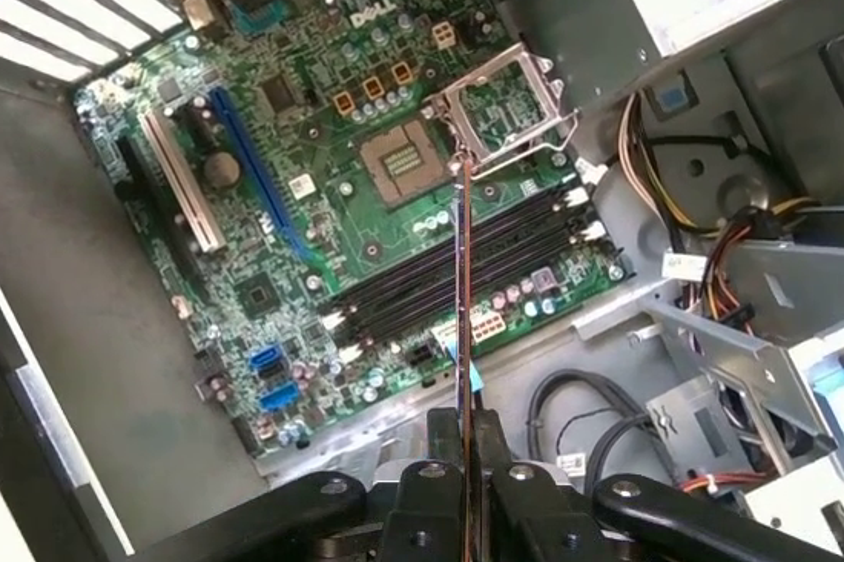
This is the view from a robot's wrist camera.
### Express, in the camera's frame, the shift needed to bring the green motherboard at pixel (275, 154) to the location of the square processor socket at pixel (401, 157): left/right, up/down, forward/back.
0.073m right, 0.002m down and 0.004m back

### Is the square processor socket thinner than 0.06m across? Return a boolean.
True

